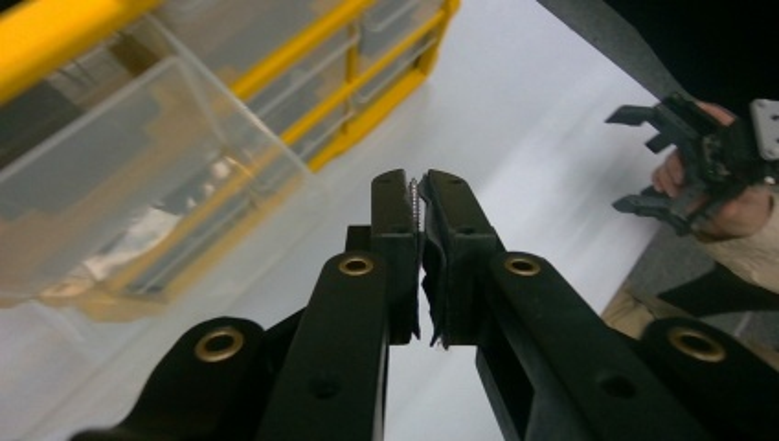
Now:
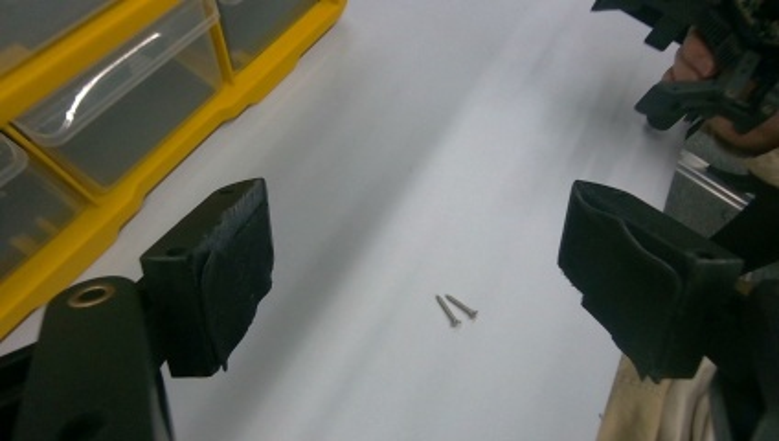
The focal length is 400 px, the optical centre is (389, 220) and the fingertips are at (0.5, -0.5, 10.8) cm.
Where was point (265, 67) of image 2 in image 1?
[369, 120]
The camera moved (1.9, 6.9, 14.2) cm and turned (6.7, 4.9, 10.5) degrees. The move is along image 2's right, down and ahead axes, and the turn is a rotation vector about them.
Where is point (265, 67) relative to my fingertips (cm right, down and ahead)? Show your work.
Match in image 1: (369, 120)
Lens distortion: small
Corrected for the turn = (369, 120) rotated by (-6.7, -4.9, -10.5) degrees = (322, 176)
Shift in y = 176 - 67 = 109 px
Pixels from centre = 176 - 220 = -44 px
Depth = (focal length * move down - pixels from centre * move ahead) / shift = (400 * 6.9 - (-44) * 14.2) / 109 = (2760 - (-624.8)) / 109 = 3384.8 / 109 = 31.1 cm
Right of the camera ≈ -9.7 cm
Down from the camera ≈ -12.0 cm
From the fingertips = (right, down, depth) - fingertips = (-9.7, -12.0, 31.1) - (0.5, -0.5, 10.8) = (-10.2, -11.5, 20.3) cm
If I closed now, would that point be between the fingertips? no
